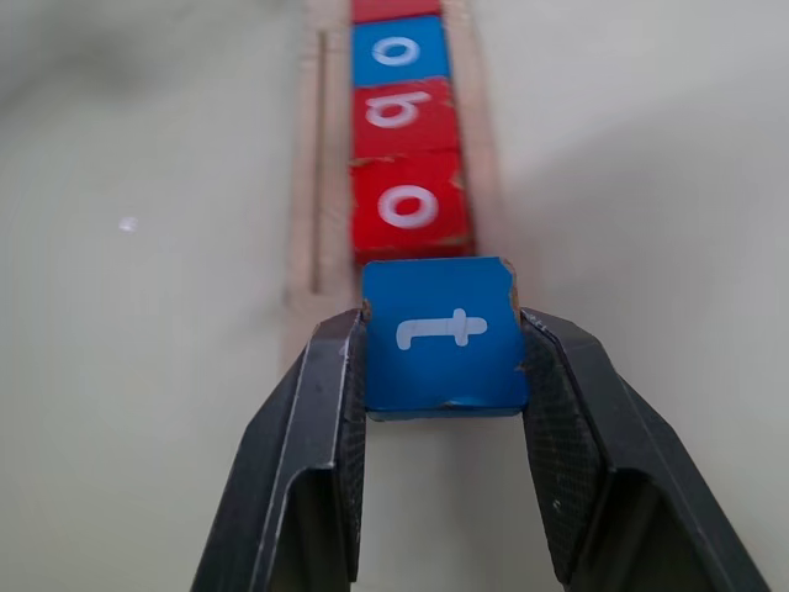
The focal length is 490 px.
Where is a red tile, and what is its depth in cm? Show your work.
Location: (409, 117)
Edge pixels: (354, 122), (455, 112)
Size in pixels = √((455 - 354)² + (122 - 112)²) = 101 px
Real size ≈ 2.9 cm
Distance = focal length · real size / size in pixels = 490 · 2.9 / 101 = 14.1 cm
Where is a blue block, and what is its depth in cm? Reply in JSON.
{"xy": [445, 338], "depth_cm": 9.2}
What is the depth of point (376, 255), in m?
0.123
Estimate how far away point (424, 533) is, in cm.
9.0
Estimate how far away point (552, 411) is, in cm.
7.2
